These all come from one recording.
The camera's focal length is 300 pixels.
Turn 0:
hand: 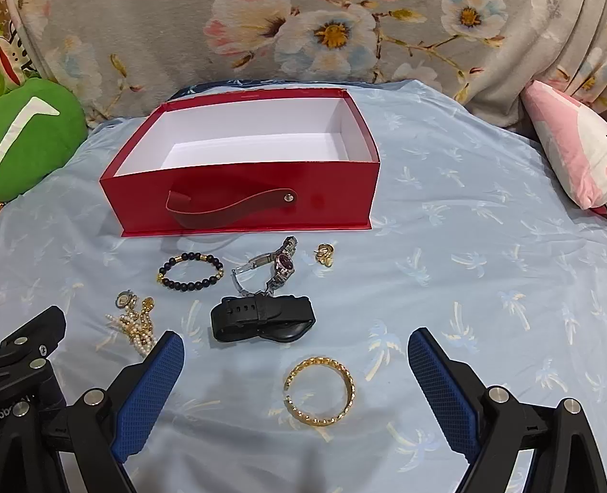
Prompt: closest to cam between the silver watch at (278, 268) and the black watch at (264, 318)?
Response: The black watch.

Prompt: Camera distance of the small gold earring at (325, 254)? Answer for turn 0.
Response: Approximately 321mm.

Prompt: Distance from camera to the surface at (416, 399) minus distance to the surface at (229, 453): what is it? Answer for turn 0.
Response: Approximately 29mm.

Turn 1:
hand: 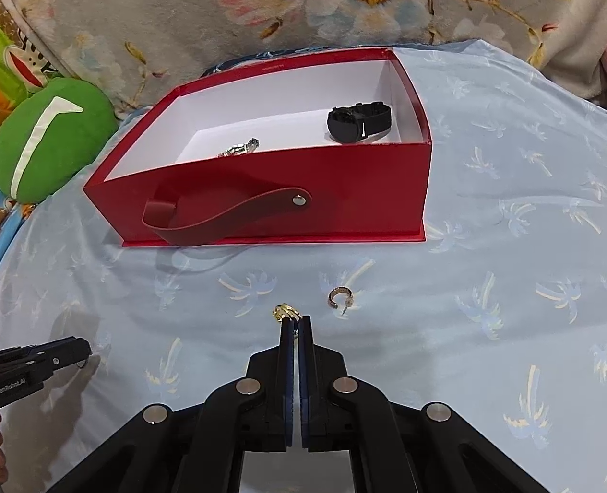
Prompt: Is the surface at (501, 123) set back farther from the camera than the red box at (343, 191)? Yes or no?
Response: Yes.

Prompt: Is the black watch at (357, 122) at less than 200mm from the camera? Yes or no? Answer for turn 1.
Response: No.

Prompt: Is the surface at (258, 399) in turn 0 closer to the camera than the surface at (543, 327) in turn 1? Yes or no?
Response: No.

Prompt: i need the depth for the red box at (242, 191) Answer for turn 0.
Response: Approximately 312mm.

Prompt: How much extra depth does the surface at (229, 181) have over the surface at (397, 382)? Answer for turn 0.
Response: Approximately 76mm.

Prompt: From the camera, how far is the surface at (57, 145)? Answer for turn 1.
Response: Approximately 481mm.

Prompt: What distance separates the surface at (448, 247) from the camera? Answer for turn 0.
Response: Approximately 332mm.

